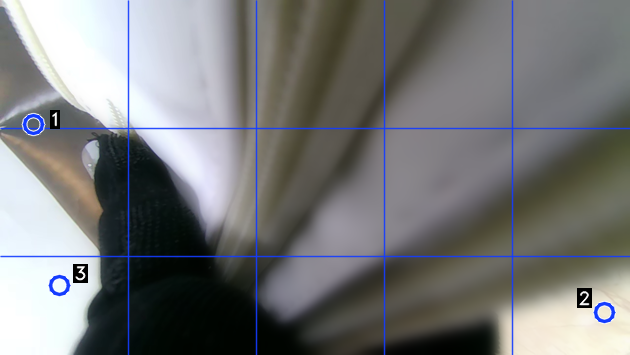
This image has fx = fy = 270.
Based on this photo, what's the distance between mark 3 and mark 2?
50.8 cm
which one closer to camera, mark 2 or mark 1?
mark 2
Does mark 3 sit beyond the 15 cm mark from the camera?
yes
